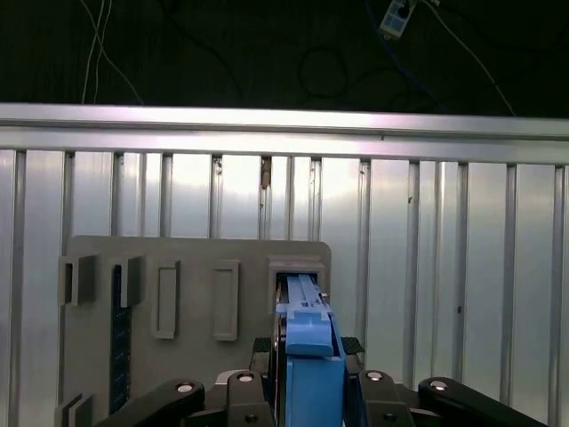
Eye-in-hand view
Prompt: Find the depth of pixel (108, 139). I need it in m. Use a full sentence.
Response: The camera depth at pixel (108, 139) is 0.285 metres.

Prompt: Give me the range from the camera to pixel (537, 260). I need it in m. Use a full sentence.
Response: Seen from the camera, pixel (537, 260) lies at a depth of 0.282 metres.

Prompt: camera to pixel (385, 61) distance pls
I need it in m. Use a full sentence.
Response: Measured from the camera, pixel (385, 61) is 1.099 metres away.

Prompt: What's the distance to pixel (388, 382) from the camera position? I need it in m. Use a full sentence.
Response: The image puts pixel (388, 382) at a depth of 0.110 metres.

Prompt: What's the 3D distance pixel (536, 33) to pixel (385, 61)? I need it in m. Use a full sentence.
Response: In the real scene, pixel (536, 33) and pixel (385, 61) are separated by 0.491 metres, point to point.

Prompt: Estimate the real-world distance between pixel (537, 260) and pixel (388, 382). I need it in m. Use a full sentence.
Response: The vector from pixel (537, 260) to pixel (388, 382) has a length of 0.245 metres.

